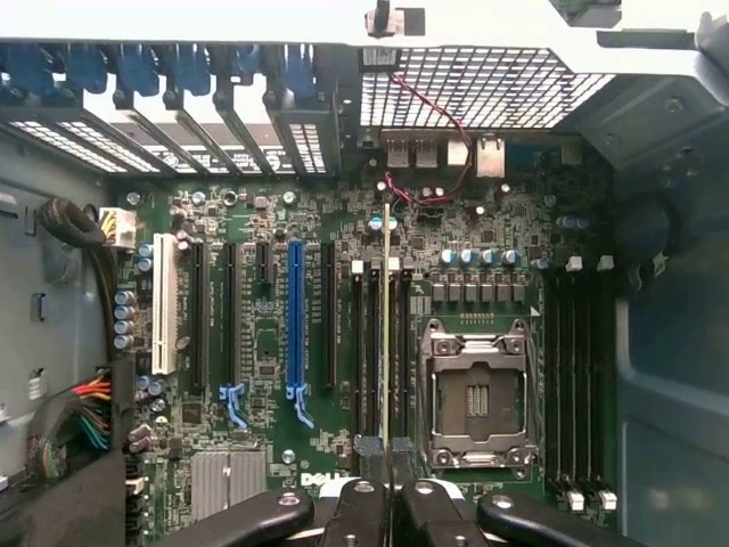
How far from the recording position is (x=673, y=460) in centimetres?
24.1

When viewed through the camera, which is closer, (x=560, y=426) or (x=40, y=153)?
(x=40, y=153)

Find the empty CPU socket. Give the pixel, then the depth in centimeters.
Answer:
[477, 392], 28.7 centimeters

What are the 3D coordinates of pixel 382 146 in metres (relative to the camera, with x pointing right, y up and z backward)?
(0.012, 0.083, -0.280)

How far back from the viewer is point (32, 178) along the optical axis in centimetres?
22.2

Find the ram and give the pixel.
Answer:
[387, 331]

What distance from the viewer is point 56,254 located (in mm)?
240

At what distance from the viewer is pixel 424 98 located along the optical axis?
0.702 ft

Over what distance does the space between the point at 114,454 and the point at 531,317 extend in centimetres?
26.4

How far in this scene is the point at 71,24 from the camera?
0.139 metres

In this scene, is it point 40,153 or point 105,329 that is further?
point 105,329

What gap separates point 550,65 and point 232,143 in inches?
6.01

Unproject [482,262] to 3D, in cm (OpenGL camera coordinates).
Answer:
(7.6, 1.0, -28.7)

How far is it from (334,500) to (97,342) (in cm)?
24.2

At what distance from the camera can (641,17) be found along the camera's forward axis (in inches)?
6.35

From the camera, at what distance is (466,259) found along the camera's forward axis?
284 millimetres

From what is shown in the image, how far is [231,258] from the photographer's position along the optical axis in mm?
279

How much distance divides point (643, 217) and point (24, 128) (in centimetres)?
32.7
